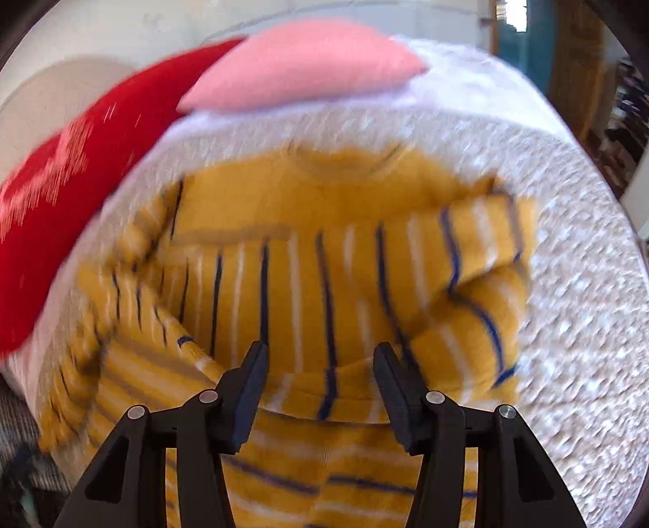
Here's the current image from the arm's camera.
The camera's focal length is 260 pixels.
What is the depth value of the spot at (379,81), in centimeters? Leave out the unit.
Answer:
32.9
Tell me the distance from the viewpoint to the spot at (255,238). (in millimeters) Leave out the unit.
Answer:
220
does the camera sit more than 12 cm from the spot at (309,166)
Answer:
Yes
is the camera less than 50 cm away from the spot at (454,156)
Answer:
Yes
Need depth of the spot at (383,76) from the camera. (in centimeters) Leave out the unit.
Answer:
31.6
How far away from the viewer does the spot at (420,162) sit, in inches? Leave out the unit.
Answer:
9.0
